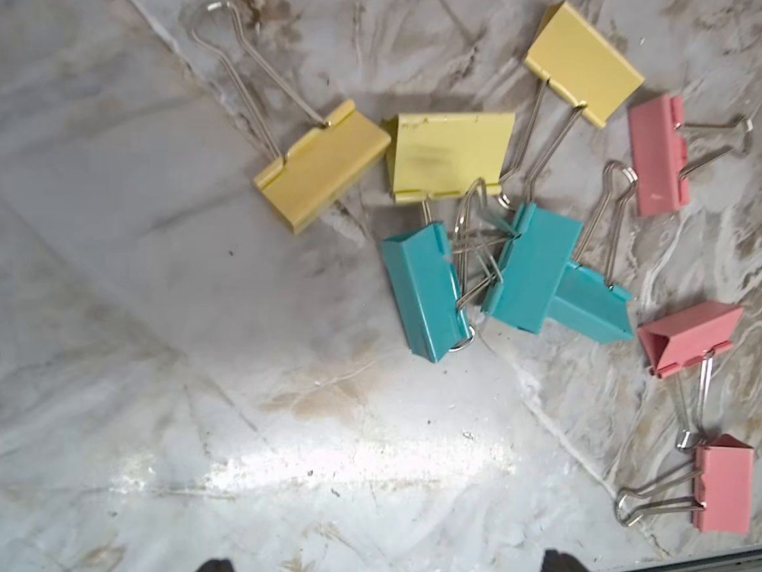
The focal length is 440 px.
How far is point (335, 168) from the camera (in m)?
0.17
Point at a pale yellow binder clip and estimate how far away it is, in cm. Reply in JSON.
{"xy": [303, 181], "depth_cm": 17.2}
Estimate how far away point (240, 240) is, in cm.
17.8
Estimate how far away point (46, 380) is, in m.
0.17
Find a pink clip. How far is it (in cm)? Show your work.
Position in the image: (682, 337)
Endpoints: (646, 354), (741, 316)
Apparent size = √((741 - 646)² + (354 - 316)²) = 102 px
Real size ≈ 5.4 cm
Distance from the camera = focal length × real size / apparent size = 440 × 5.4 / 102 = 23.3 cm
